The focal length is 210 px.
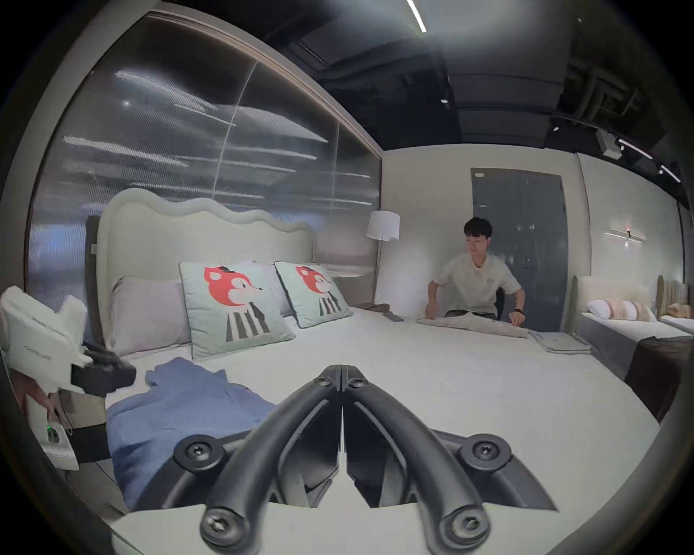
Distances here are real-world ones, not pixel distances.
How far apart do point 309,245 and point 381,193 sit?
187.0 cm

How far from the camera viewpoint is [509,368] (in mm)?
534

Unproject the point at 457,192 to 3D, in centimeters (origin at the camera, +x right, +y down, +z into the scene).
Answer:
(150.9, -118.4, 240.5)

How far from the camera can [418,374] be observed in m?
0.567

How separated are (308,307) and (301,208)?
971 mm

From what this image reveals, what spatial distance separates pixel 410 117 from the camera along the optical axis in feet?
8.615

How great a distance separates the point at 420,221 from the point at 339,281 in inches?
57.15

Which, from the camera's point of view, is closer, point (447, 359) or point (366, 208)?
point (447, 359)

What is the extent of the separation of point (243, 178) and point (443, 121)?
3.066 m

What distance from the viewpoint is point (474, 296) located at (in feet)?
4.262

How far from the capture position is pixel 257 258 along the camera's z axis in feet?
4.042

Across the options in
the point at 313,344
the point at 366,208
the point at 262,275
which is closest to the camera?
the point at 313,344

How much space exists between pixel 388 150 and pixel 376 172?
20.21 inches

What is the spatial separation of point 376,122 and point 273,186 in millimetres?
2830

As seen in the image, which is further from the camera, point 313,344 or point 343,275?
point 343,275

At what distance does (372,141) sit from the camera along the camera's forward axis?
2.565 meters

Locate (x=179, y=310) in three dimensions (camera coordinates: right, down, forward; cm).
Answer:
(-62.9, 11.9, 59.7)

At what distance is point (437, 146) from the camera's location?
247.9 cm

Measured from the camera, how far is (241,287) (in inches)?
29.23

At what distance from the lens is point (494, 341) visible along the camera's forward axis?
2.641ft

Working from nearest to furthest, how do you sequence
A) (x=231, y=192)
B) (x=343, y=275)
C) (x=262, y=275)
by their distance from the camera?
(x=262, y=275) → (x=231, y=192) → (x=343, y=275)

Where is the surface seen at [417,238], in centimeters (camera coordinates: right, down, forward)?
(97.4, -56.0, 271.0)

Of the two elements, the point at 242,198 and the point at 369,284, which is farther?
the point at 369,284
